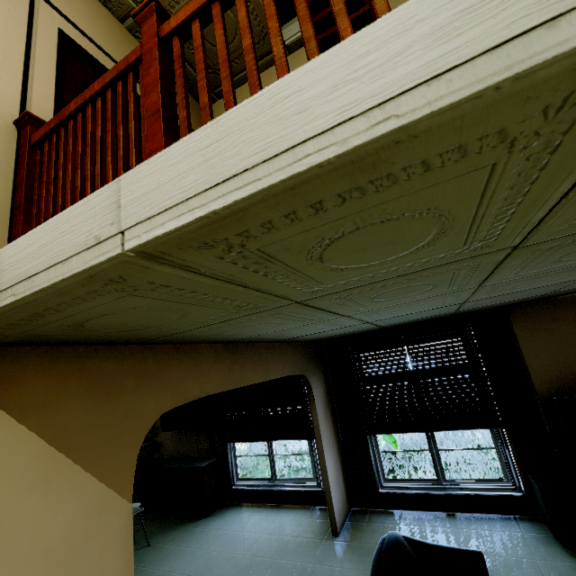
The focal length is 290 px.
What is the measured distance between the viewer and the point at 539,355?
159 inches

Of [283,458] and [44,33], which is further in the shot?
[283,458]

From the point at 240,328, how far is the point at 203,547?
4.46 metres

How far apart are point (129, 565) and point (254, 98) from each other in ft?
7.92

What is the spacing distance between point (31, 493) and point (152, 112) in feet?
5.98

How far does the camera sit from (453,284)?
6.02 ft

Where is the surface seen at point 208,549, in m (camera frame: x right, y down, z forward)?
(-1.21, 3.97, 4.38)

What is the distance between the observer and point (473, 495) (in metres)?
4.18

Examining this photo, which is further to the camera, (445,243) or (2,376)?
(2,376)

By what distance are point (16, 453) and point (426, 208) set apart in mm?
2004

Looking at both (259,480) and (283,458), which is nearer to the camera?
(259,480)

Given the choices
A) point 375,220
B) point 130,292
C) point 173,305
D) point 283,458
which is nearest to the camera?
point 375,220

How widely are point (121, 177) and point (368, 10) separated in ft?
9.07

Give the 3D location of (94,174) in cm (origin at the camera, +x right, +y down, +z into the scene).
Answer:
(-90, -53, 133)

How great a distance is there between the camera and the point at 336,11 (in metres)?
0.85

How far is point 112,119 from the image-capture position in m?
1.32

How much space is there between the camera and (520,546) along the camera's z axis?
133 inches

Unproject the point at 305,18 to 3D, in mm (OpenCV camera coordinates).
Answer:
(55, -842, 899)

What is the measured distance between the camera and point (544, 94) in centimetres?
42

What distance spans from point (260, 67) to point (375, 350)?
4.43 metres

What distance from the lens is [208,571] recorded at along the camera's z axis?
3.89m

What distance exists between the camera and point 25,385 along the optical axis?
1.45 m

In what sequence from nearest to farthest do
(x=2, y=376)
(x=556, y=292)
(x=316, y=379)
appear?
(x=2, y=376) < (x=556, y=292) < (x=316, y=379)
